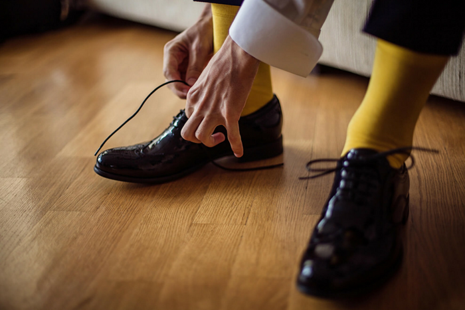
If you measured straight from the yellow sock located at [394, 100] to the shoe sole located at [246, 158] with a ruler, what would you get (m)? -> 0.280 m.
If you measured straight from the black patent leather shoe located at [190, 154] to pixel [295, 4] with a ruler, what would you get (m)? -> 0.280 m.
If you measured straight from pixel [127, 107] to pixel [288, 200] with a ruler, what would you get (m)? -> 0.457 m.
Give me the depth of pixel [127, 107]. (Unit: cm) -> 117.6 cm.
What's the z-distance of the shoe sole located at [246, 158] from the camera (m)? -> 0.944 m.
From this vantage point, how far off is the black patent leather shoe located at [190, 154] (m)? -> 0.911 m.
